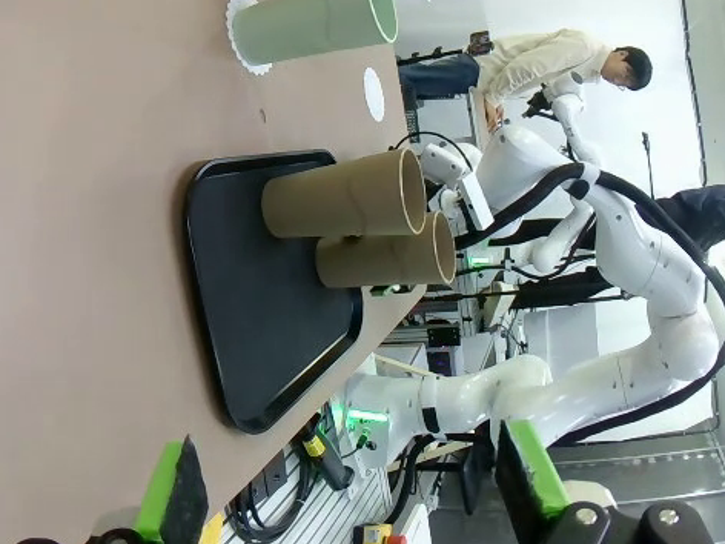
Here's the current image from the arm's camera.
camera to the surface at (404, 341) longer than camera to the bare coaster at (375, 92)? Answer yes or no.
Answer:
yes
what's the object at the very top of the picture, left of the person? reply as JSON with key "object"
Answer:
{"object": "green cup"}
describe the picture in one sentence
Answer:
A sideways view of a brown table with two brown cups on a black tray, a green cup on a white scalloped coaster and an empty white coaster, with white robot arms and a person in a pale top in the background.
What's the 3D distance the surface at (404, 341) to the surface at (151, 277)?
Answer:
I get 2331 millimeters.
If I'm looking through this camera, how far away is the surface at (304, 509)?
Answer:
Approximately 902 millimeters.
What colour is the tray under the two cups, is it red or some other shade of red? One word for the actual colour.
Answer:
Black
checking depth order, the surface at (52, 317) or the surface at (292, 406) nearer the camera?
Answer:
That would be the surface at (52, 317).
